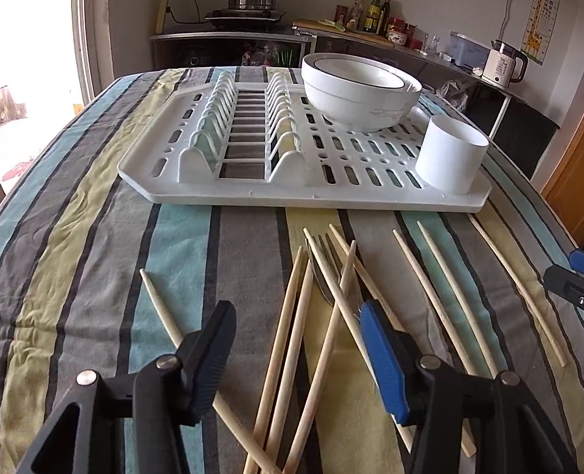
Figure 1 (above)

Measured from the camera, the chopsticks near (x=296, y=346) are 15.3 cm away.
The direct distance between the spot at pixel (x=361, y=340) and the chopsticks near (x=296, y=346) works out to 3.6 cm.
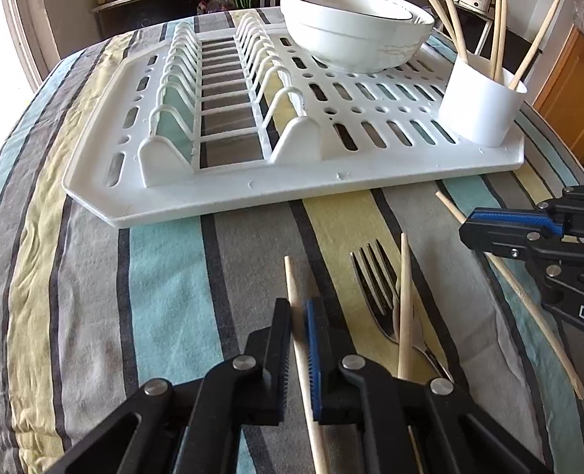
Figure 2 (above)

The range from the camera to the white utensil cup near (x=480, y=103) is 16.8 cm.
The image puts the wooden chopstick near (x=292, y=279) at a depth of 13.4 cm.
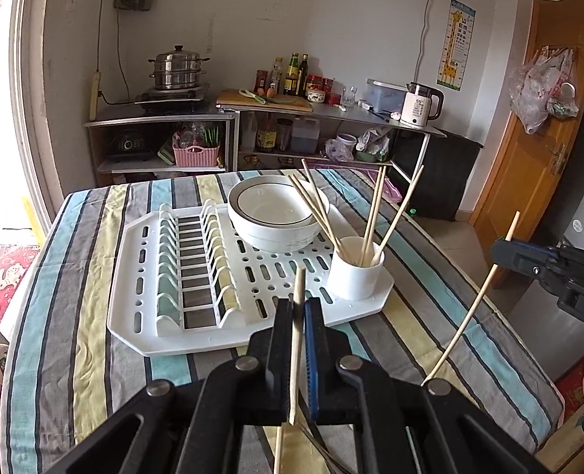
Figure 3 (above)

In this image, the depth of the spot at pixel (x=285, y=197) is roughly 47.2 cm.
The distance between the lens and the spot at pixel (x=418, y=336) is 35.1 cm.
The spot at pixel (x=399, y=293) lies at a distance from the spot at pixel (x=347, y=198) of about 28.2 cm.
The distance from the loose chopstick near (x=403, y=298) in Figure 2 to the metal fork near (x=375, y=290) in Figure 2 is 1.6 cm.
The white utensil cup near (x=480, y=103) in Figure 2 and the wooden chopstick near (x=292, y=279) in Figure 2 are 19.3 cm apart.
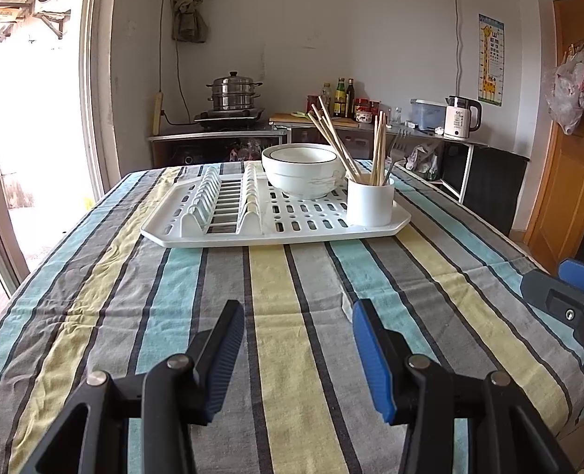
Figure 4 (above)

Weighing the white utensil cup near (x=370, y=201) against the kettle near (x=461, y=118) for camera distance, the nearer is the white utensil cup.
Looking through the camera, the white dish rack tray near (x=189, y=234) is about 35.8 cm away.
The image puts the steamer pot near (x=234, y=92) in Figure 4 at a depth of 136.1 cm.
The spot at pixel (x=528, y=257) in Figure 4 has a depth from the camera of 33.9 cm.
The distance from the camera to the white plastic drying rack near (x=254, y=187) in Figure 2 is 15.3 cm.
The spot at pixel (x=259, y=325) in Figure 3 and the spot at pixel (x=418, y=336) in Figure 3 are 21.6 cm apart.
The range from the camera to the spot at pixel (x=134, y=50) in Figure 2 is 28.6 cm.
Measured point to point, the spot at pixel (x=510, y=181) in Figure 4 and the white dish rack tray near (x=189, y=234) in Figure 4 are 212.5 cm apart.
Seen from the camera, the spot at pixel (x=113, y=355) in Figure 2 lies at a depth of 11.2 cm.
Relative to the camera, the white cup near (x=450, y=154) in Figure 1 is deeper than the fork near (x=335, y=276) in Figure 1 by 4.6 cm.
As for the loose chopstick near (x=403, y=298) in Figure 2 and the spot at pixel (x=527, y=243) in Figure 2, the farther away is the loose chopstick near (x=403, y=298) in Figure 2.
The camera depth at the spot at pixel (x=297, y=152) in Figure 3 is 165.2 cm.
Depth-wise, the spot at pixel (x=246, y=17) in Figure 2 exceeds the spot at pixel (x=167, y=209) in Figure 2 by 12.8 cm.
